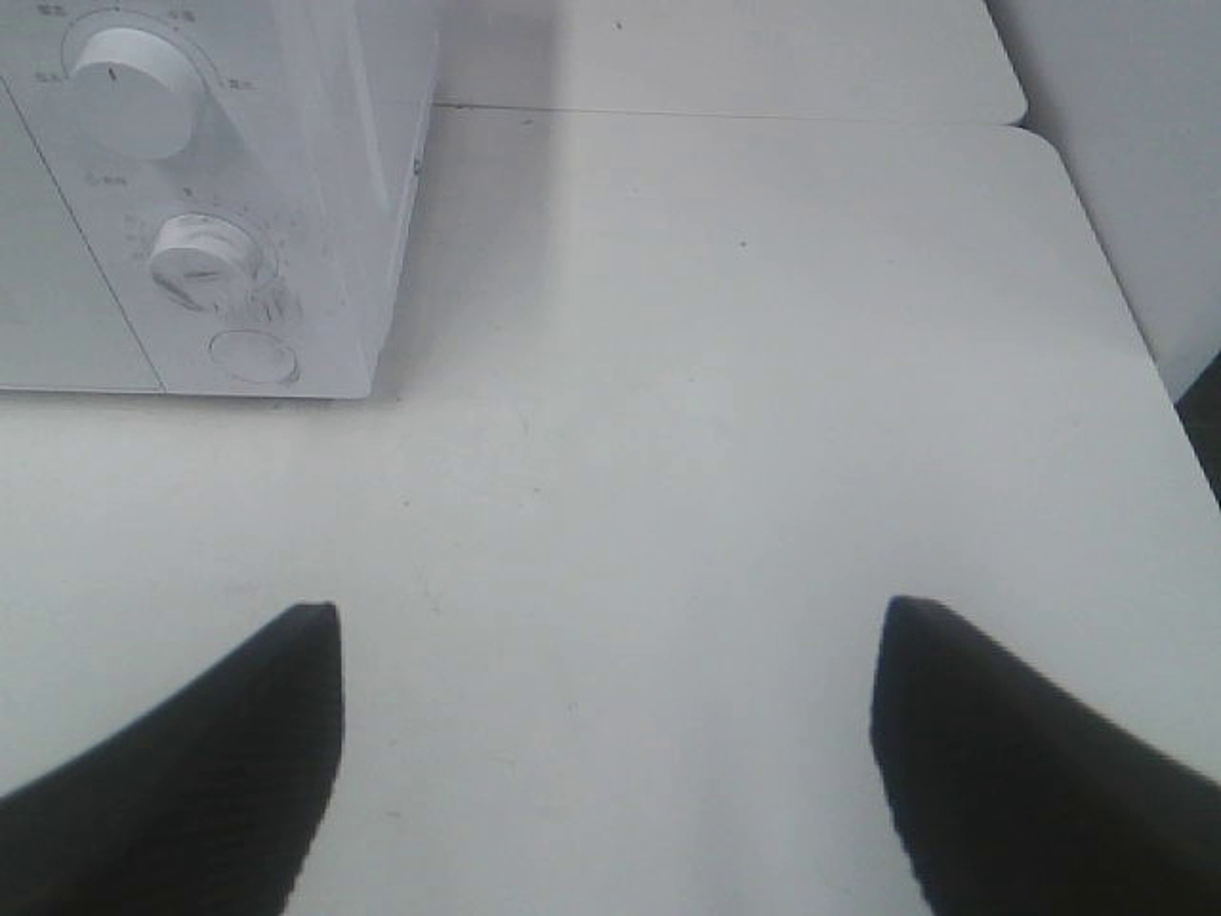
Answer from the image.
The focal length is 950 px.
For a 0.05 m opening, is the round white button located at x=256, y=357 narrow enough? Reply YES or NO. YES
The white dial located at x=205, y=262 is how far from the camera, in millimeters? 346 mm
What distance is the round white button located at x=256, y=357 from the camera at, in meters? 0.415 m
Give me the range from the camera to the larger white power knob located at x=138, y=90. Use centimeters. 28.9 cm
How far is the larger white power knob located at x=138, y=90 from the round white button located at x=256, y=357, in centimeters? 14.5 cm
